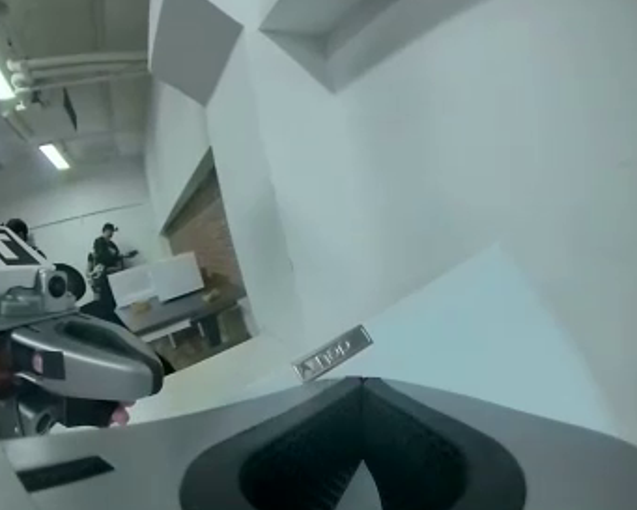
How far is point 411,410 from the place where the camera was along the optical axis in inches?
3.14

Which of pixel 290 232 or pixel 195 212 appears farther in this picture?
pixel 195 212

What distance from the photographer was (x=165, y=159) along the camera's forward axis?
2.154 metres

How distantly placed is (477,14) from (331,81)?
35.9 cm

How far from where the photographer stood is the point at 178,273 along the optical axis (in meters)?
1.716

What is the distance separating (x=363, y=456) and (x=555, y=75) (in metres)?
0.441

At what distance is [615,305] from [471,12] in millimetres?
479

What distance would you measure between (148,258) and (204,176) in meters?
3.847

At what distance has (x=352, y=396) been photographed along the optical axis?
98 mm

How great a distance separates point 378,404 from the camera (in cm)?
9.4

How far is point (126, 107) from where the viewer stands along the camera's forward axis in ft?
9.656

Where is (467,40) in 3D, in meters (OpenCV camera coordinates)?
(0.212, -0.326, 0.317)

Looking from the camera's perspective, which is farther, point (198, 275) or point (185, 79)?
point (198, 275)

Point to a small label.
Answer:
(333, 355)

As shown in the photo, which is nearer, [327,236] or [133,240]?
[327,236]

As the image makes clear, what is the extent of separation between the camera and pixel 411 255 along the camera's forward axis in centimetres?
54.1

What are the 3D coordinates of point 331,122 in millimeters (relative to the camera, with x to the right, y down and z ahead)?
(22, -296, 593)

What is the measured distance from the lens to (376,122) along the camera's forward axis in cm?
51.6
